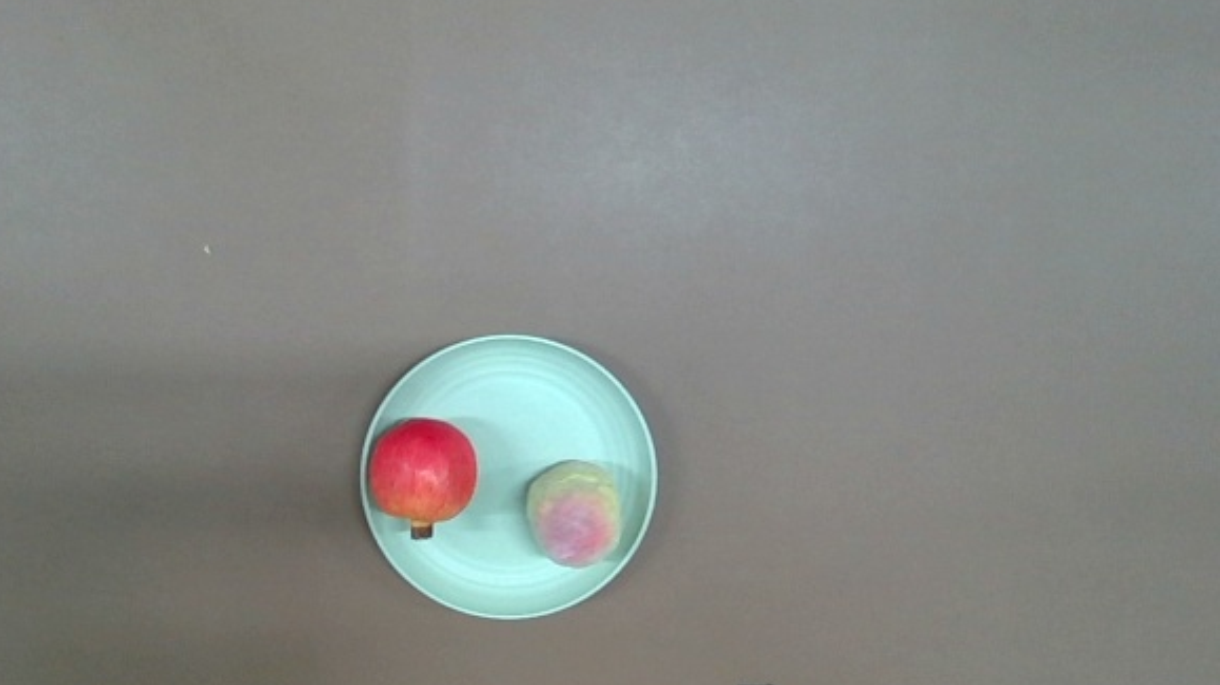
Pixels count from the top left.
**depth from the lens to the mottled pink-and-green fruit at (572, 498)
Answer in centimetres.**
I'd estimate 58.8 cm.

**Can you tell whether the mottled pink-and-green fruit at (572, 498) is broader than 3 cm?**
Yes.

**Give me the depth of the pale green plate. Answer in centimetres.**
Approximately 62.8 cm.

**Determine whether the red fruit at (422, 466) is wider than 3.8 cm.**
Yes.

